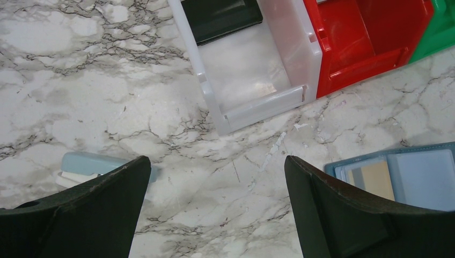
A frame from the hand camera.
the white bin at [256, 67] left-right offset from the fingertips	Right by 1.7 in
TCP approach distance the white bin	6.6 in
